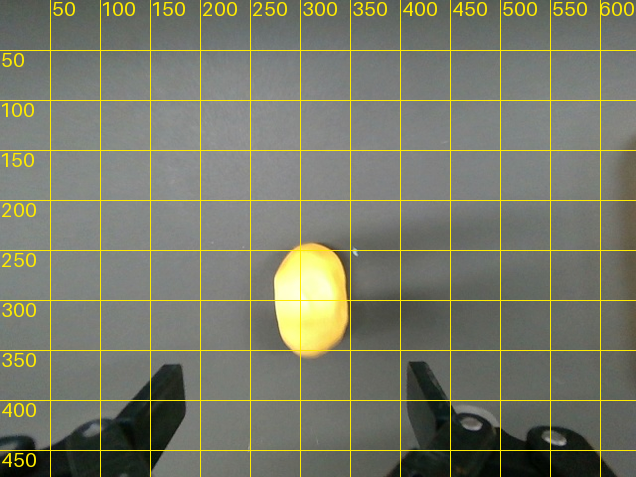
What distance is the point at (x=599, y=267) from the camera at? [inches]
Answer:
13.8 in.
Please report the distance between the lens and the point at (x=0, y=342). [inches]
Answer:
13.8 in.
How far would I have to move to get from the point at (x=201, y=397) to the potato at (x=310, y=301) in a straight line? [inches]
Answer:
6.4 in.
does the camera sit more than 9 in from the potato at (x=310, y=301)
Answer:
Yes.
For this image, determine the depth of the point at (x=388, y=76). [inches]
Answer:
12.7 in.
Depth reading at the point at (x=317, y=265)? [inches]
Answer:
11.9 in.
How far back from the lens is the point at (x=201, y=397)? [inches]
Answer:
14.3 in.
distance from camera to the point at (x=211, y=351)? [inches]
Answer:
14.0 in.
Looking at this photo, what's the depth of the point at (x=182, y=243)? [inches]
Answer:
13.4 in.
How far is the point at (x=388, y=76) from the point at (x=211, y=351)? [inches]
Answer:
11.4 in.
